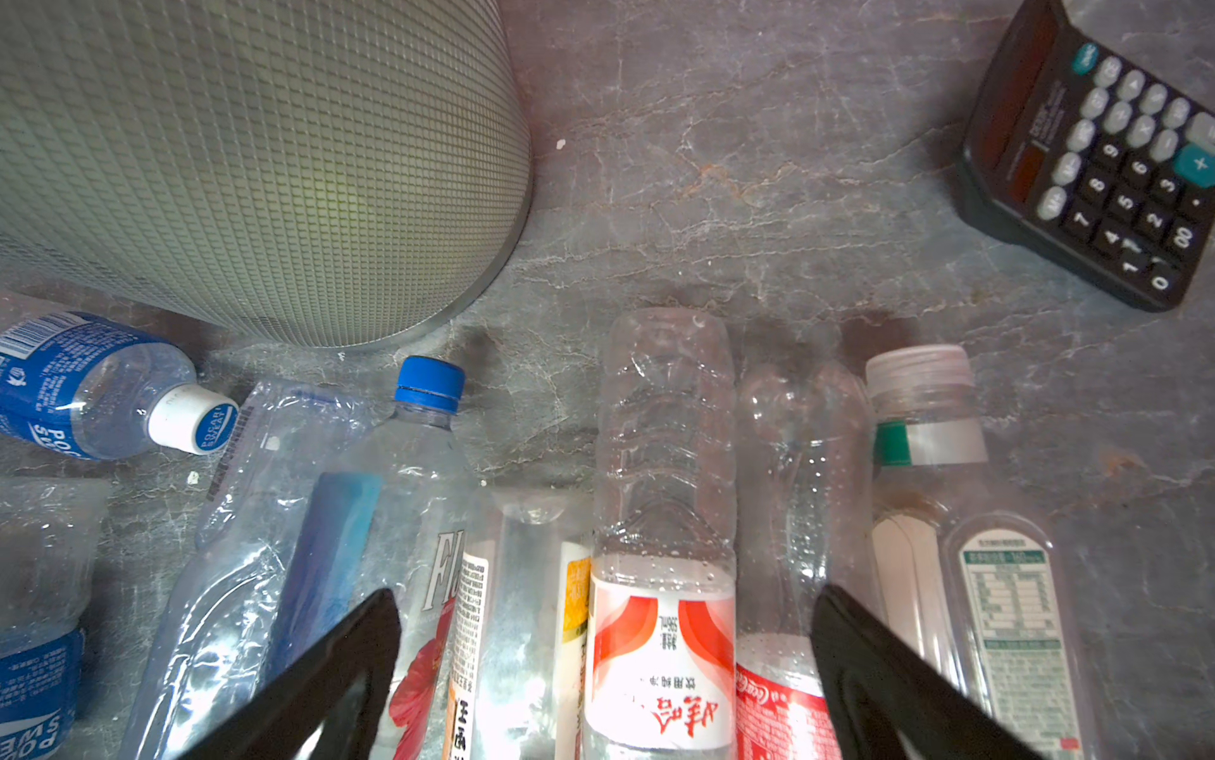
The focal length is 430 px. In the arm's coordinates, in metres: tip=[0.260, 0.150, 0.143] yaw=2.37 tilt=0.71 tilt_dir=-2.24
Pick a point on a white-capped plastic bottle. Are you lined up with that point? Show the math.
White-capped plastic bottle: pixel (660, 658)
Where the gripper would land if lowered straight down: (619, 560)
Error right in the image: about 0.014 m
Error up in the image: about -0.031 m
Image right, in the arm's axes = (cos(yaw), sin(yaw)) = (cos(2.37), sin(2.37)) = (-0.717, 0.697)
Image up, in the arm's axes = (-sin(yaw), cos(yaw)) = (-0.697, -0.717)
Move = error right * image right + error up * image up = 0.014 * (-0.717, 0.697) + (-0.031) * (-0.697, -0.717) = (0.012, 0.032) m
New position = tip + move = (0.260, 0.150) + (0.012, 0.032) = (0.272, 0.182) m
Length of the move = sqrt(0.012^2 + 0.032^2) = 0.034 m
Lined up (within 0.02 m)? 0.034 >= 0.02, so no
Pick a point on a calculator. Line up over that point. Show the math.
Calculator: pixel (1086, 164)
Where the gripper would land if lowered straight down: (619, 560)
Error right in the image: about 0.249 m
Error up in the image: about 0.183 m
Image right, in the arm's axes = (cos(yaw), sin(yaw)) = (cos(2.37), sin(2.37)) = (-0.717, 0.697)
Image up, in the arm's axes = (-sin(yaw), cos(yaw)) = (-0.697, -0.717)
Move = error right * image right + error up * image up = 0.249 * (-0.717, 0.697) + 0.183 * (-0.697, -0.717) = (-0.306, 0.042) m
New position = tip + move = (0.260, 0.150) + (-0.306, 0.042) = (-0.046, 0.192) m
Length of the move = sqrt((-0.306)^2 + 0.042^2) = 0.309 m
Lined up already (within 0.02 m)? 0.309 >= 0.02, so no
